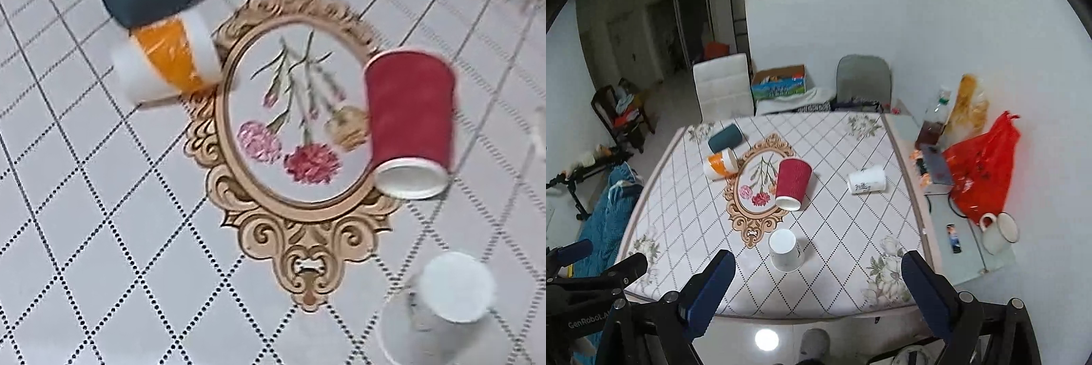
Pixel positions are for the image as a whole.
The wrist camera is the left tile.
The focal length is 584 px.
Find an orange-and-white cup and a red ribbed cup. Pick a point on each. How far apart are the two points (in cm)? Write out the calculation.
Orange-and-white cup: at (167, 57), depth ≈ 50.5 cm
Red ribbed cup: at (409, 134), depth ≈ 45.9 cm
Gap across the image ≈ 21.8 cm
Depth gap = 50.5 - 45.9 = 4.6 cm
Total distance = sqrt(gap across the image^2 + depth gap^2) = sqrt(21.8^2 + 4.6^2) = 22.3 cm
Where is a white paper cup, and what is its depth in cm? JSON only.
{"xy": [437, 313], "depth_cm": 36.0}
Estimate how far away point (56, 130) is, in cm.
54.7
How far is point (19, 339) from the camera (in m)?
0.45
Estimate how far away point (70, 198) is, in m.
0.51
